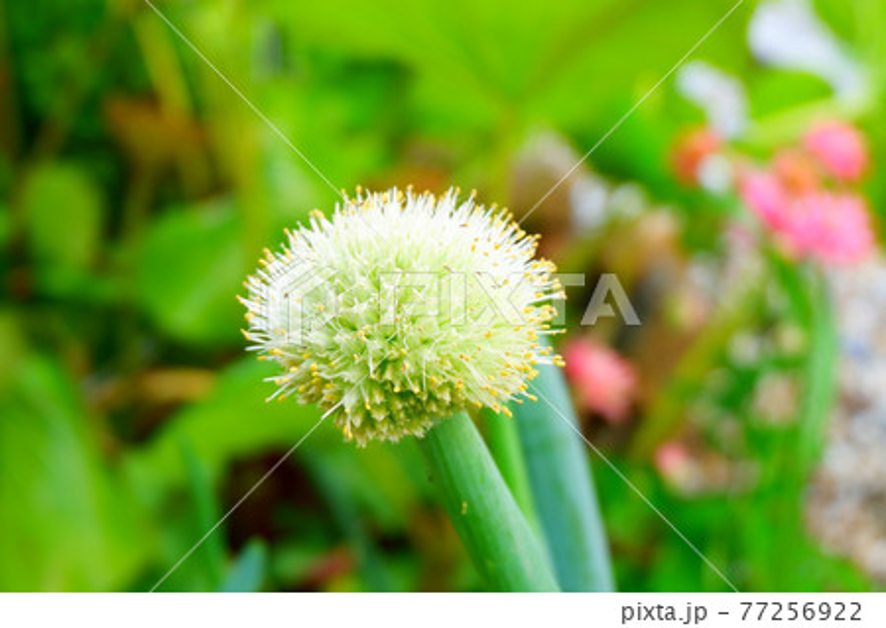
Query: Please estimate how far the surface at (382, 363) lies from the round flower ball seen at (402, 312). (in m) Answer in JSON.
Result: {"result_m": 0.010}
Query: what is distance of the surface at (481, 357) to the camera
(in m) Answer in JSON.
Result: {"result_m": 0.255}
Query: is the camera less than 0.5 m away from the round flower ball
Answer in JSON.
Result: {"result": true}
Query: What is the Euclidean distance between the surface at (380, 369) and the surface at (481, 357) (m)? Answer in JSON.
Result: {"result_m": 0.018}
